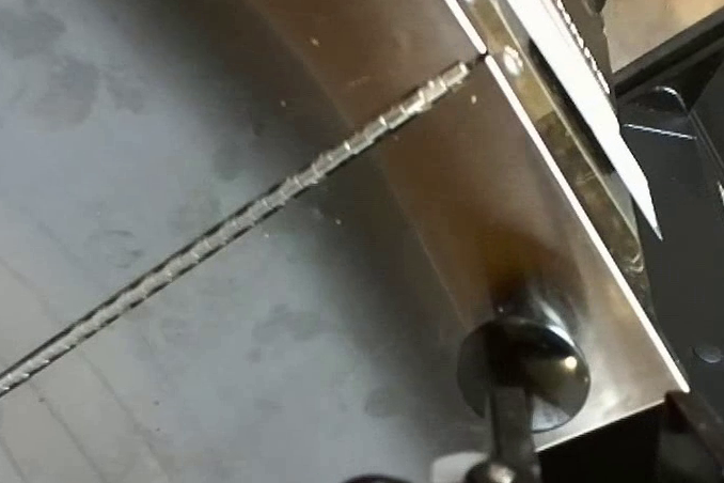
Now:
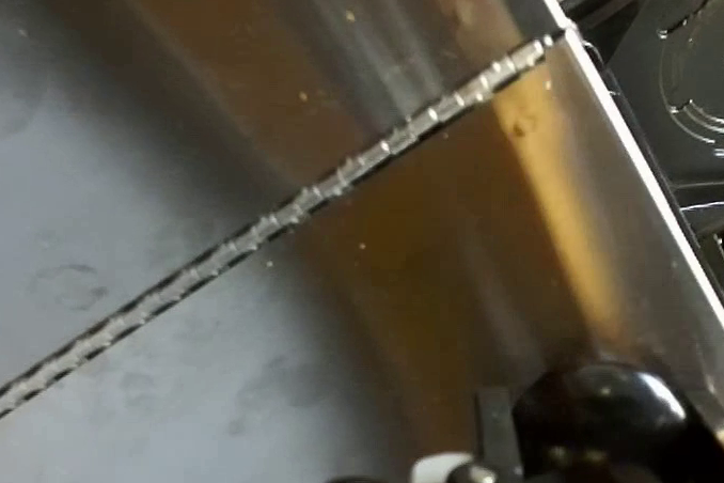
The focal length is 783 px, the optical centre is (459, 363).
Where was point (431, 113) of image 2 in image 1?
[382, 120]
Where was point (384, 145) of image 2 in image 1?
[347, 146]
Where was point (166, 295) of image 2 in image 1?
[186, 259]
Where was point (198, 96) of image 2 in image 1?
[206, 100]
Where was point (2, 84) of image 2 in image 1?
[69, 86]
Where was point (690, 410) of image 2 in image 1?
moved
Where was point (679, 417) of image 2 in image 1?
moved
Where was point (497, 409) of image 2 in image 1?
moved
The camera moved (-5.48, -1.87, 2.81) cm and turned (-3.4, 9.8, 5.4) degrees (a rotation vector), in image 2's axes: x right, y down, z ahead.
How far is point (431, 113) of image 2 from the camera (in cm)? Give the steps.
Same point in image 1: (382, 120)
Lens distortion: small
Without the rotation = (382, 120) rotated by (3.4, -9.8, -5.4) degrees = (214, 74)
Disparity in x = 214 - 431 = -217 px
Pixels from centre = 214 - 459 = -245 px
Depth = (focal length · move right - pixels from centre · move ahead) / disparity = (783 · (-5.48) - (-245) · 2.81) / (-217) = (-4290.84 - (-688.45)) / (-217) = -3602.39 / (-217) = 16.6 cm
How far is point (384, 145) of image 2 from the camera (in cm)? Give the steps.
Same point in image 1: (347, 146)
Lens distortion: small
Without the rotation = (347, 146) rotated by (3.4, -9.8, -5.4) degrees = (178, 103)
Disparity in x = 178 - 384 = -206 px
Pixels from centre = 178 - 459 = -281 px
Depth = (focal length · move right - pixels from centre · move ahead) / disparity = (783 · (-5.48) - (-281) · 2.81) / (-206) = (-4290.84 - (-789.61)) / (-206) = -3501.23 / (-206) = 17.0 cm
